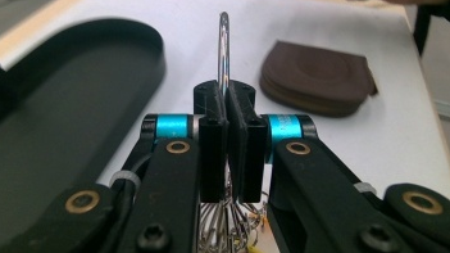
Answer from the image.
| the brown leather pouch at pixel x=317, y=78 camera depth | 27.5 cm. |
| object width the brown leather pouch at pixel x=317, y=78 | 11.1 cm. |
